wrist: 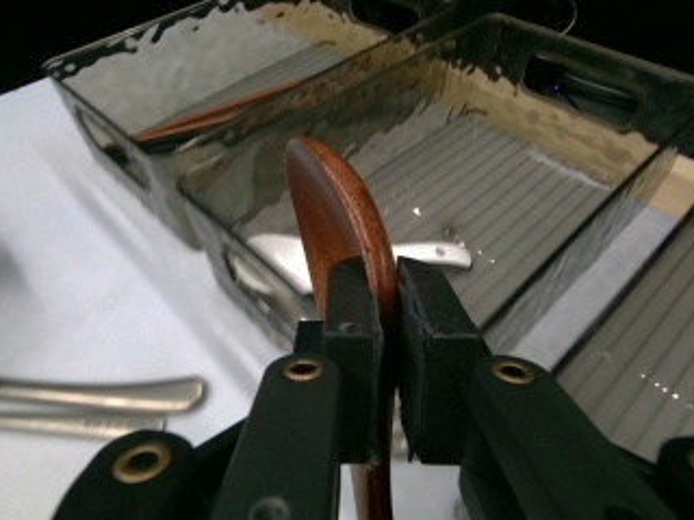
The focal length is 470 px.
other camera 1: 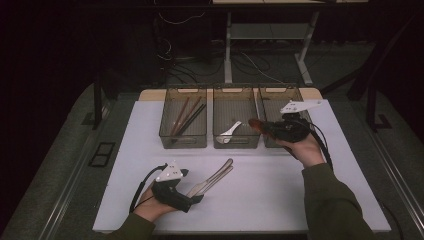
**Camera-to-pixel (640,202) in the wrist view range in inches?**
10.8 inches.

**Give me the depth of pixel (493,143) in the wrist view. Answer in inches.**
14.0 inches.

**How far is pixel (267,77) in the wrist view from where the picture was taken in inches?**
16.9 inches.

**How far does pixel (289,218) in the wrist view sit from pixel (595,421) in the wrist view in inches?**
8.0 inches.

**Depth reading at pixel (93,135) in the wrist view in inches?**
12.4 inches.

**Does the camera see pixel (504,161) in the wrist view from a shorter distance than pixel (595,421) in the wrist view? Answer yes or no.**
No.

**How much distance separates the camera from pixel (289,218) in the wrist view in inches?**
12.2 inches.

